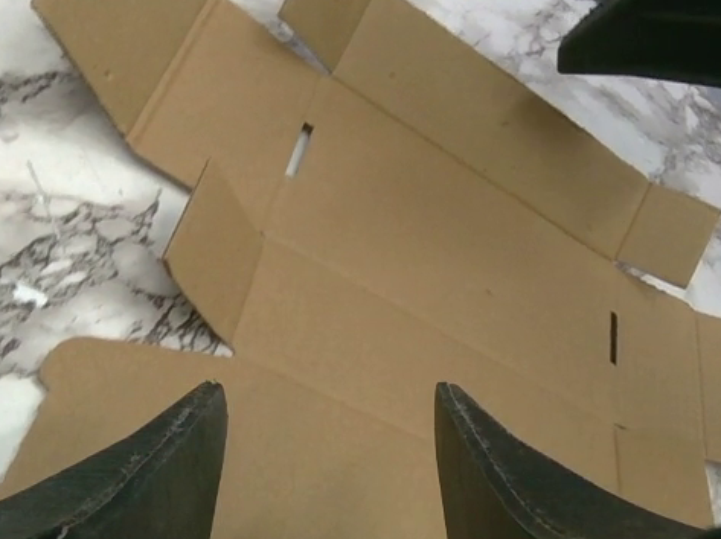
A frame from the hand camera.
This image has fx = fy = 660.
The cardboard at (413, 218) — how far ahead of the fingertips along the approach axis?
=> 0.13 meters
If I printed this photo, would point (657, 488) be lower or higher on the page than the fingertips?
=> lower
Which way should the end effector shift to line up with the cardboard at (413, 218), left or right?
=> right
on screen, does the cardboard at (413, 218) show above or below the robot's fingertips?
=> above
